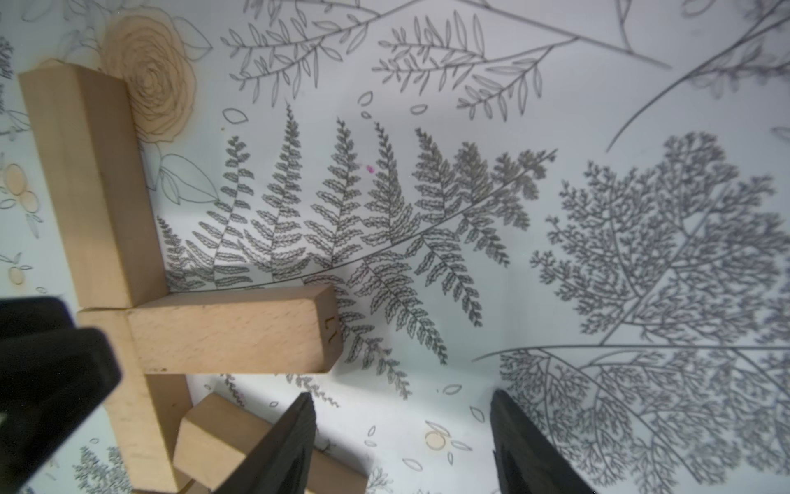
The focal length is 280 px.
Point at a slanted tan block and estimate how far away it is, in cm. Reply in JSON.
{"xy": [259, 330], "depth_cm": 9.1}
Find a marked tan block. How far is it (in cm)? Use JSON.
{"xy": [75, 100], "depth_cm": 8.8}
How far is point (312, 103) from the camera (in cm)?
9.0
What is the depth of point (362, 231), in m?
0.094
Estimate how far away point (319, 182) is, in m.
0.094
